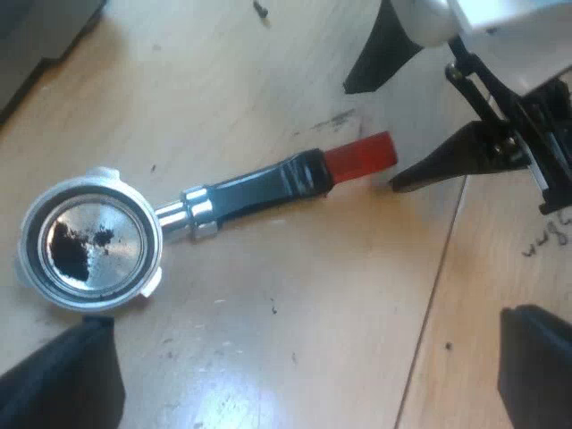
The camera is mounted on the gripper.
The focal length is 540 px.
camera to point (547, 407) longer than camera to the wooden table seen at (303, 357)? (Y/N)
N
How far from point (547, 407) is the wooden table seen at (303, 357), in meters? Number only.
0.186
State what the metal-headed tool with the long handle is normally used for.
holding ground coffee for brewing espresso
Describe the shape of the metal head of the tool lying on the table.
round
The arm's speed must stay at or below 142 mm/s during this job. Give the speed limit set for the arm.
142 mm/s
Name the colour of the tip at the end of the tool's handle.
red
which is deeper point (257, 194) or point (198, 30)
point (198, 30)
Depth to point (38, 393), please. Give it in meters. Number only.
0.083
